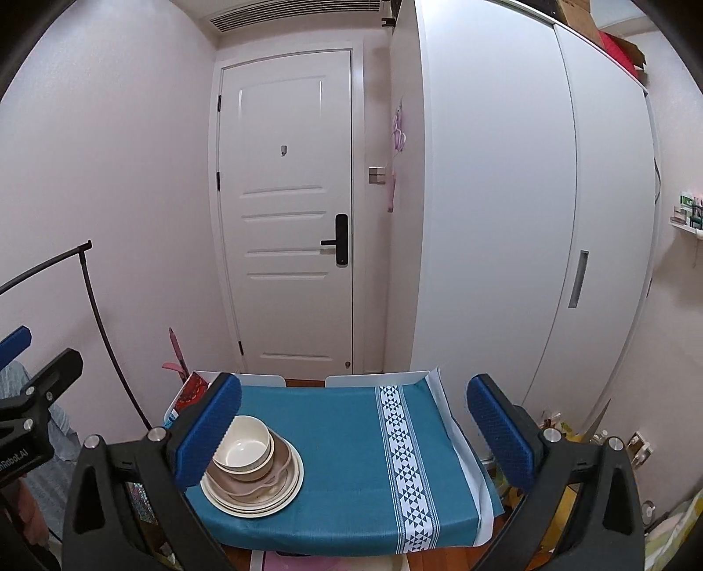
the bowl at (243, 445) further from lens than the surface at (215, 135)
No
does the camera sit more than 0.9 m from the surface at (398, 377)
No
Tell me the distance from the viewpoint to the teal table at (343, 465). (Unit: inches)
Approximately 18.2 in.
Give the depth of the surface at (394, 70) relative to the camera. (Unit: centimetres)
The surface at (394, 70) sits about 93.8 cm away.
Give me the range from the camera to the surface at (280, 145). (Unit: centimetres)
Roughly 126.3 cm from the viewpoint.
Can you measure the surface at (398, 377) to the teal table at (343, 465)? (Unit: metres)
Looks like 0.300 m.
